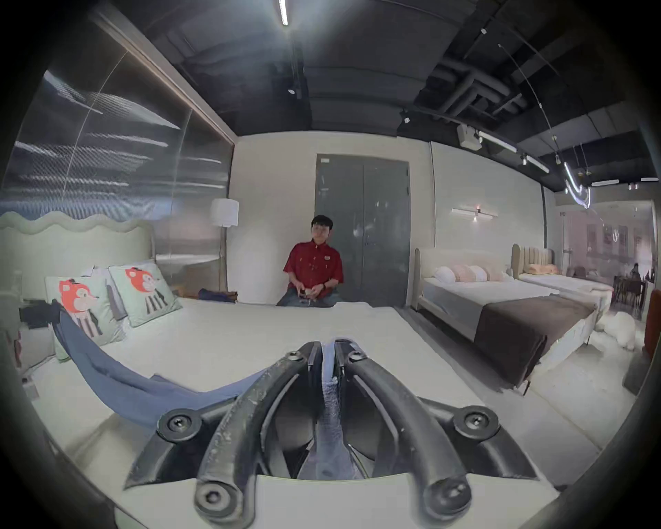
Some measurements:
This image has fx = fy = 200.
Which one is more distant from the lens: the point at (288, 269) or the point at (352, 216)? The point at (352, 216).
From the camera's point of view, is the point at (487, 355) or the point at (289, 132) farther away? The point at (289, 132).
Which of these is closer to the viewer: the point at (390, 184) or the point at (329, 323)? The point at (329, 323).
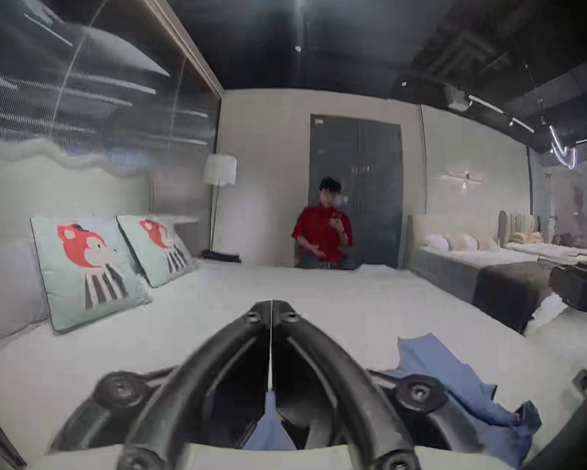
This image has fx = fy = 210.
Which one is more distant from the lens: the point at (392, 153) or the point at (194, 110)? The point at (392, 153).
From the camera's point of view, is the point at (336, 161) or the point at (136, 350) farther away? The point at (336, 161).
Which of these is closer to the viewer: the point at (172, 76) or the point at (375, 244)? The point at (172, 76).
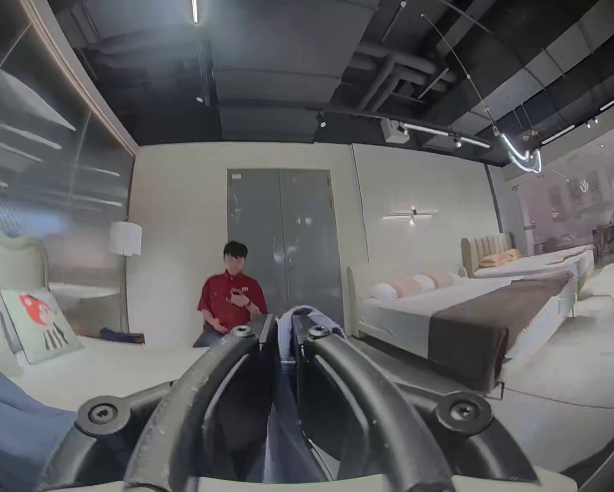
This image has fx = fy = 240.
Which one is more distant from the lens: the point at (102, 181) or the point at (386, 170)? The point at (386, 170).
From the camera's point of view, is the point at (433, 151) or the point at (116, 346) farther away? The point at (433, 151).
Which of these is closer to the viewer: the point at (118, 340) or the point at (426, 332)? The point at (118, 340).
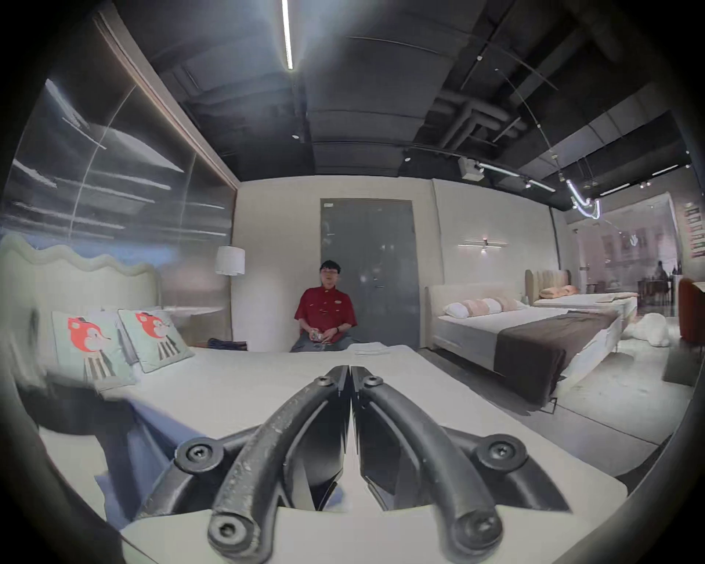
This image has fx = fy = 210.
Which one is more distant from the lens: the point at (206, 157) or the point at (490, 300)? The point at (490, 300).
